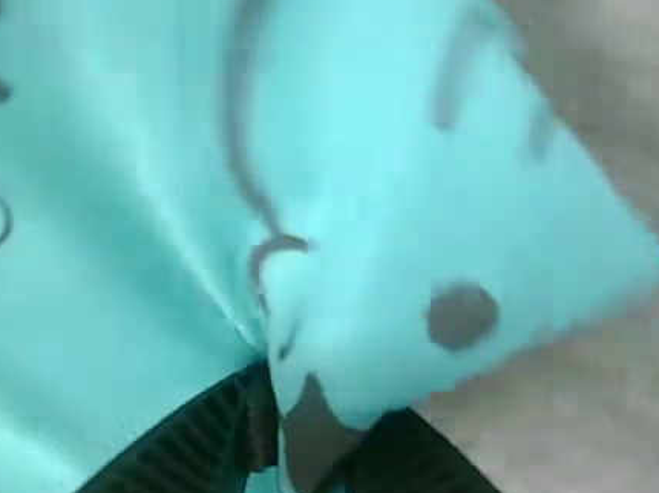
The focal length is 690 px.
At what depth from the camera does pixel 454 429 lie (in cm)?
14.6

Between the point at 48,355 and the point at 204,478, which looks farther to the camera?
the point at 48,355

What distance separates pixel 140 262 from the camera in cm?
13.7

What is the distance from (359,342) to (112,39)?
0.07 meters

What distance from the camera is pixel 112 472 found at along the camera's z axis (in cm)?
9.5

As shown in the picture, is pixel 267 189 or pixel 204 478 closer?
pixel 204 478

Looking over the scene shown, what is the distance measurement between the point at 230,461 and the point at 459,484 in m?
0.03

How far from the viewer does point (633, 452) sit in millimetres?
147

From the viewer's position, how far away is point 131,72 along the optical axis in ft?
0.43

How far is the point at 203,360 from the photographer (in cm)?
13.8

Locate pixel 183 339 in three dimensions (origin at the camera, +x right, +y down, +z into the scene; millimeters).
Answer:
(-29, 19, 138)

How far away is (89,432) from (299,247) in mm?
60

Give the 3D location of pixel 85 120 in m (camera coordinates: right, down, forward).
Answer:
(-0.047, -0.024, 0.133)

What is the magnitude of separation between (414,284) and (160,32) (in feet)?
0.21

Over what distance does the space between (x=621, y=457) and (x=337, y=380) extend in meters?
0.07

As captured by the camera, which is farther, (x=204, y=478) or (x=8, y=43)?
(x=8, y=43)

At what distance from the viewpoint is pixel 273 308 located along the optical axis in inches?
4.83

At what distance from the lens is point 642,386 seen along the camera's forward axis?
0.14m

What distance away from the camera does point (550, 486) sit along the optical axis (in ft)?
0.49

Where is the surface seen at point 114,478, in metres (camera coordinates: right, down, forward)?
(-0.029, 0.032, 0.094)
